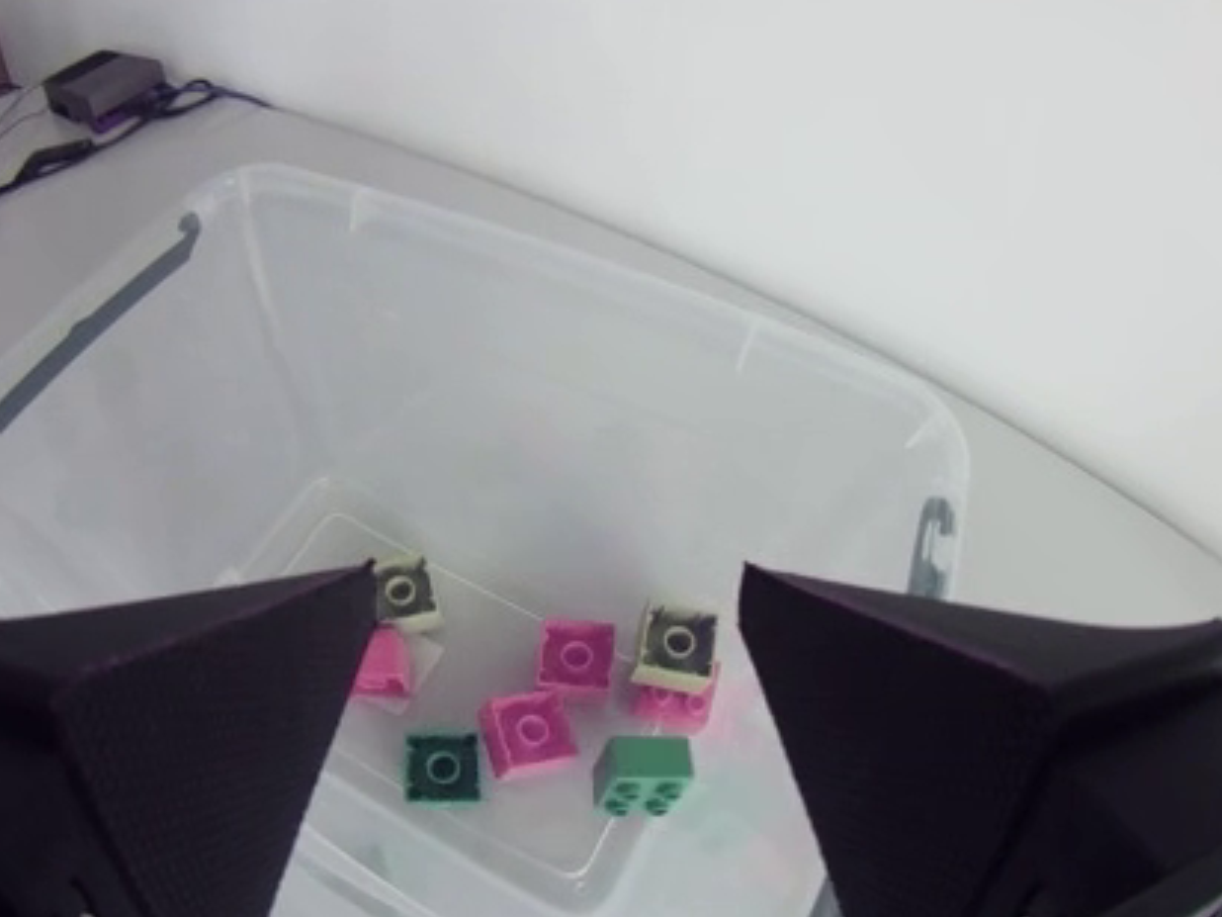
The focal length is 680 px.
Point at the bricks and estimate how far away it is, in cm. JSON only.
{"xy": [573, 660], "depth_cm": 27.5}
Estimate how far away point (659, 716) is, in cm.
26.3
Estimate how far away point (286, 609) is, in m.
0.07
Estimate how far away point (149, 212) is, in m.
0.53
